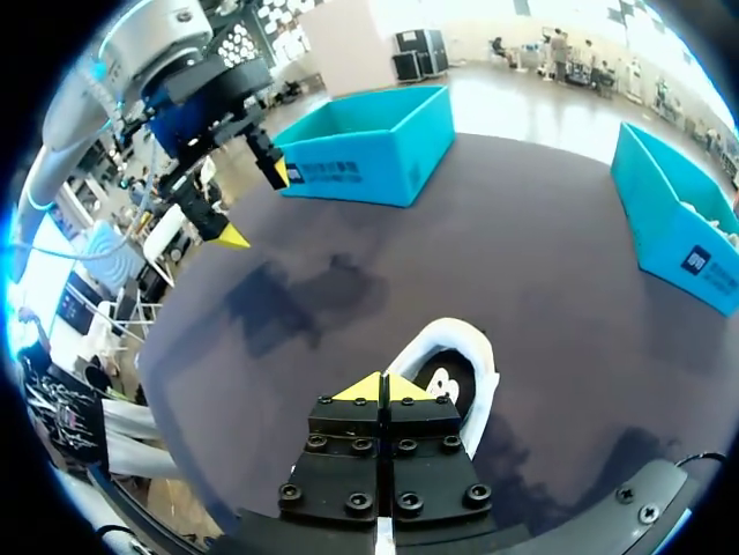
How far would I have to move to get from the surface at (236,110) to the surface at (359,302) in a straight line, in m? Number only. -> 0.268
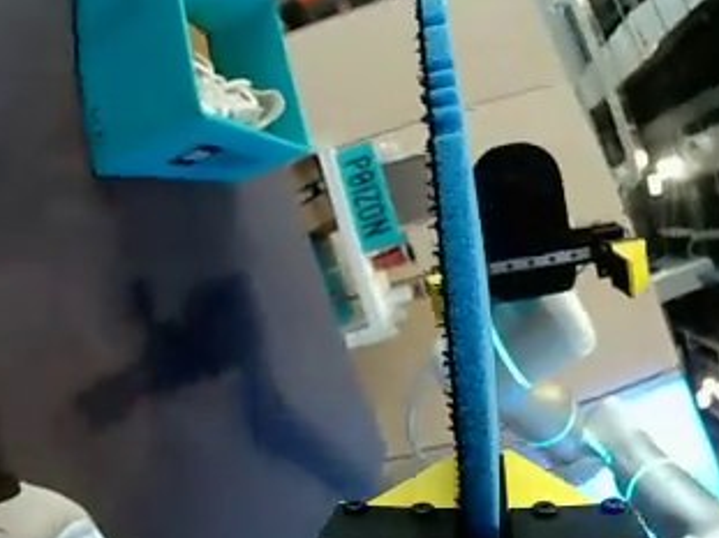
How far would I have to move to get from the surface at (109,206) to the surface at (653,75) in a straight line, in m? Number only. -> 7.364
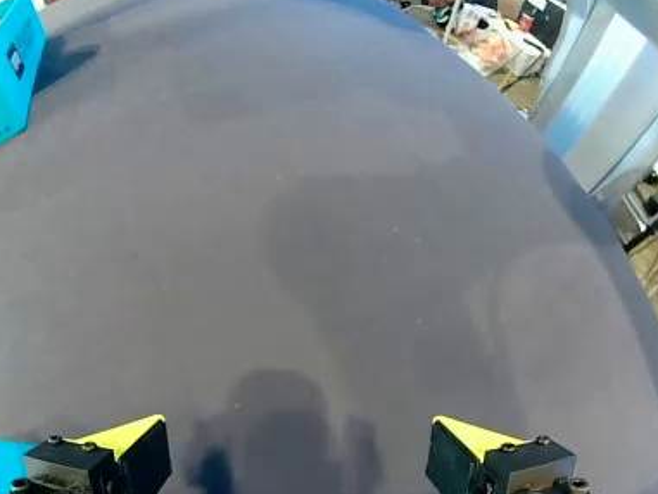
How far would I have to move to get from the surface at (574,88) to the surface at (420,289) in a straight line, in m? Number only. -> 0.619
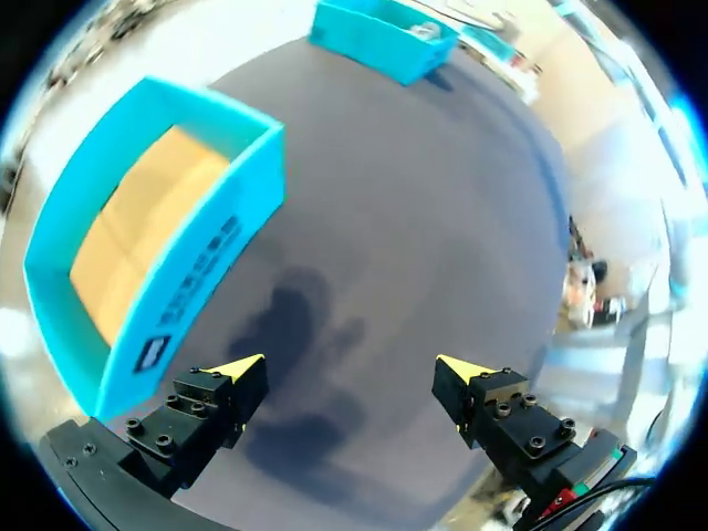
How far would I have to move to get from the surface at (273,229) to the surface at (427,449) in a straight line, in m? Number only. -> 0.426
